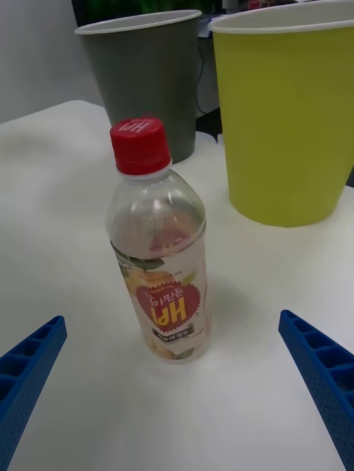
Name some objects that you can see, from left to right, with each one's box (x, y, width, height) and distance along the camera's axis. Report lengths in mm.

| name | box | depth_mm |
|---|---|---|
| gray paper cup | [75, 10, 126, 153] | 440 |
| plastic bottle | [107, 118, 104, 245] | 173 |
| yellow-green paper cup | [211, 0, 143, 227] | 266 |

